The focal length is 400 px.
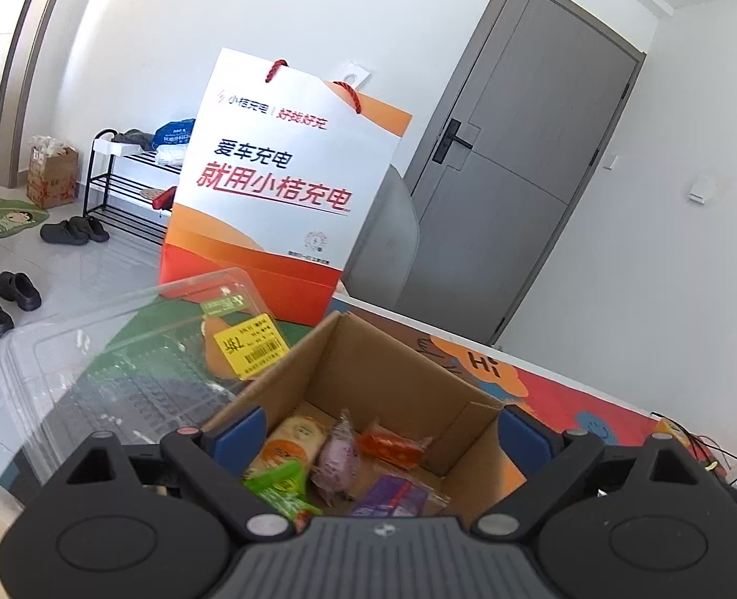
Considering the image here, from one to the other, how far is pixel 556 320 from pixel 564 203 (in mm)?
642

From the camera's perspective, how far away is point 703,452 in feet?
1.971

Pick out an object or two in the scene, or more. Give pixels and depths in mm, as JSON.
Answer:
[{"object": "green pack", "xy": [279, 488], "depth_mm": 196}, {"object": "cardboard box", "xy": [388, 380], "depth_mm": 306}, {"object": "round cracker pack", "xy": [293, 438], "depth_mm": 259}]

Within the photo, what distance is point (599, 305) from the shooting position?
4.604 feet

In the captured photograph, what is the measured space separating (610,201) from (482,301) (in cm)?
88.9

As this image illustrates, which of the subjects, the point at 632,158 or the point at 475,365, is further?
the point at 632,158

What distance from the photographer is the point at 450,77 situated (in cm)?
161.8

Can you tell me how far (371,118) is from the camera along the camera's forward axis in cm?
35.4

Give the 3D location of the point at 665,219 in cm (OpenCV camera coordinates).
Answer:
(110.7, -31.4, 114.5)

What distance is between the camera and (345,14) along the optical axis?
1.493 metres

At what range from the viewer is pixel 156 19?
145.1 cm

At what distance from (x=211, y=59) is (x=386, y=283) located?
5.044ft

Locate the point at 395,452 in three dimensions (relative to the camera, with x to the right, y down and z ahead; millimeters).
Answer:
(21, 121, 295)

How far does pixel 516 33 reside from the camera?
4.877 ft

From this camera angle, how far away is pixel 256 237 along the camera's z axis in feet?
1.273

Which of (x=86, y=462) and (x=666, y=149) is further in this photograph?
(x=666, y=149)

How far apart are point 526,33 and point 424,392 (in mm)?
1953

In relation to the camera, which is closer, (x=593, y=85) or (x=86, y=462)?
(x=86, y=462)
